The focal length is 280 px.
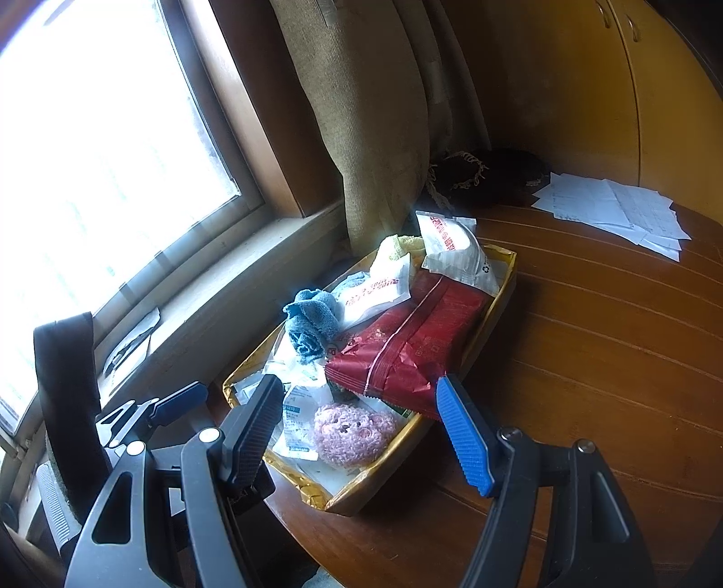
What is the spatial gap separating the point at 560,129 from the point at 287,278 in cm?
66.4

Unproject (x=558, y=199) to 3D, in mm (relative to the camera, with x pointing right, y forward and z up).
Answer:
(377, 402, 200)

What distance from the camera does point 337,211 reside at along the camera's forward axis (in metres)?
0.409

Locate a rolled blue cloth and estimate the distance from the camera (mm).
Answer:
[312,324], 212 mm

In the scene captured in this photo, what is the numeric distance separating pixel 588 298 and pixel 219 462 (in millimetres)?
349

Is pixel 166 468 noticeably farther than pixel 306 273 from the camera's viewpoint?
No

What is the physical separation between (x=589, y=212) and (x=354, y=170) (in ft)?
1.346

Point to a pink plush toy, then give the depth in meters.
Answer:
[354,432], 0.163 meters

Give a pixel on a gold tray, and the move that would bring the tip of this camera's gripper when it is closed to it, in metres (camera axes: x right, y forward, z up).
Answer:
(490, 308), offset (0.110, 0.090, 0.033)

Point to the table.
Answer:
(610, 362)

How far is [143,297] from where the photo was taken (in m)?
0.336

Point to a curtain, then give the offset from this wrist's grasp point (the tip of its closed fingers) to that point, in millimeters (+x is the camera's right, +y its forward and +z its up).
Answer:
[375, 113], offset (19, 178, 290)

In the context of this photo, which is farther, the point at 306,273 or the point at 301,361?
the point at 306,273

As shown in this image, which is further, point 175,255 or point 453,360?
point 175,255

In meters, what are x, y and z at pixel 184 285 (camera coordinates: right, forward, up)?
(-0.277, 0.376, 0.030)

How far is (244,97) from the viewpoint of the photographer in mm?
281

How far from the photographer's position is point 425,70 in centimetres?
35.3

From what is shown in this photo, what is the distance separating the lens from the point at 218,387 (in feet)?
1.077

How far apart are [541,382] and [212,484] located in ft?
0.800

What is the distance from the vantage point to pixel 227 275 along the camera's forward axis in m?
0.338

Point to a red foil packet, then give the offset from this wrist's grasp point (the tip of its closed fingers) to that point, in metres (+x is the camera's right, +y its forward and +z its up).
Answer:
[406, 351], offset (0.028, 0.041, 0.007)

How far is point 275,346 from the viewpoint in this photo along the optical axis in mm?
268

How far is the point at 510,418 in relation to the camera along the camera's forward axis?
0.615ft
